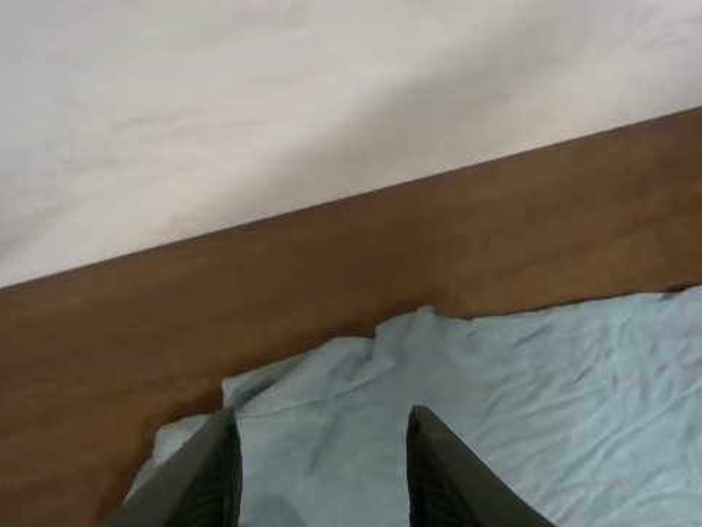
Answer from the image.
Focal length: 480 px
Pixel (111, 492) is at a depth of 31.1 centimetres.
The real-world distance between pixel (111, 492) and pixel (629, 248) is approximately 47.2 centimetres.
Measured point to point, pixel (218, 395) and pixel (135, 450) are 6.6 centimetres apart.
Comparing pixel (225, 366) with pixel (629, 248), the nearer to the camera is pixel (225, 366).
The 3D distance between pixel (85, 277) and pixel (225, 366) comes to 13.7 centimetres.
From the look of it, pixel (135, 450) is 32.4 centimetres from the camera.
